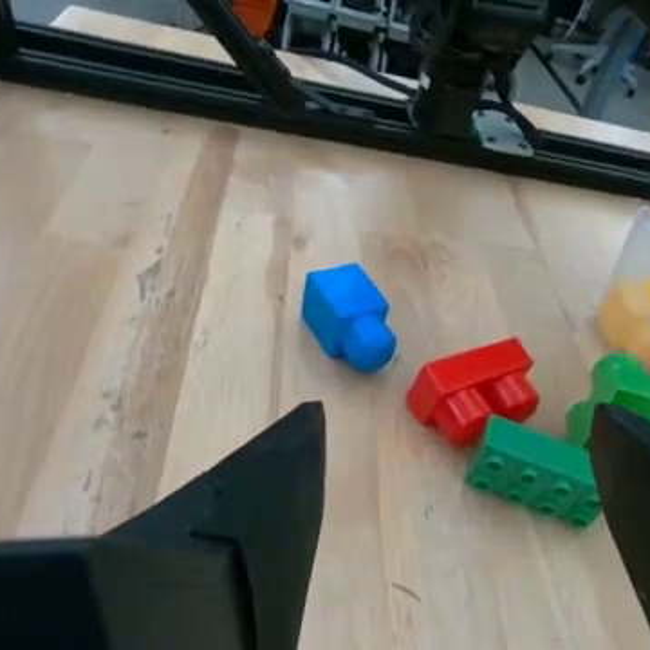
Relative to the gripper's current aim, how far over and up or down is the green brick @ column 528, row 468 (metres)? Digits only. Positive means left and down.
[-0.042, 0.096]

how much distance between gripper fingers and the blue brick @ column 343, row 304
(Unit: metres) Digits only.
0.203

